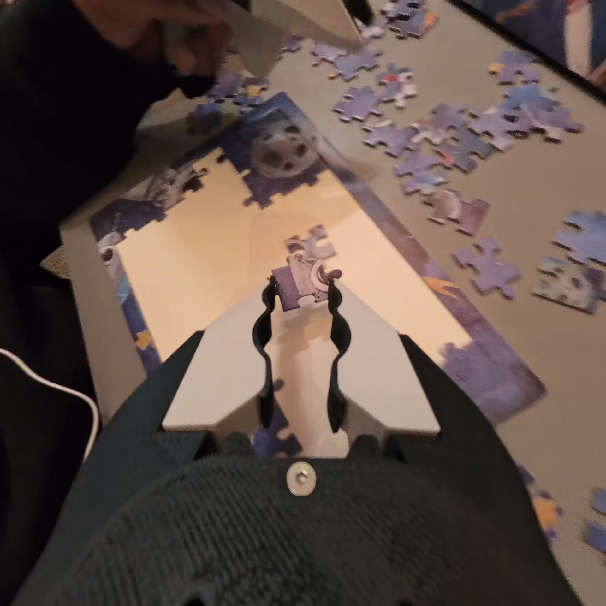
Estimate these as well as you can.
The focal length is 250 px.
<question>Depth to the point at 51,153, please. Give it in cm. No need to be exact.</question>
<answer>~21 cm</answer>
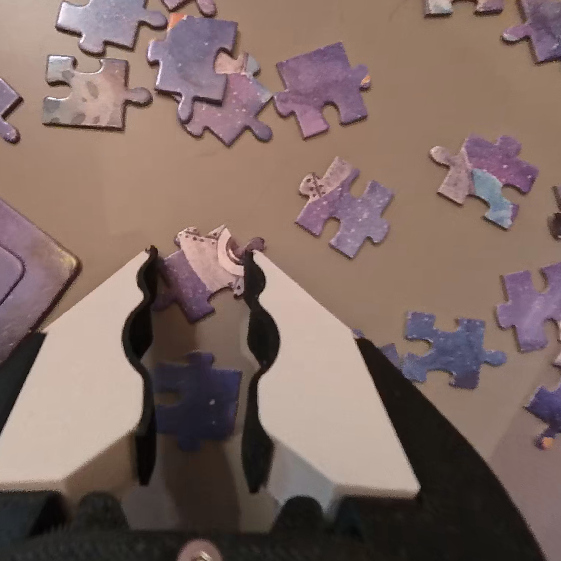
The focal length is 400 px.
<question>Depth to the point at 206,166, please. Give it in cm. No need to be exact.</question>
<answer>~16 cm</answer>
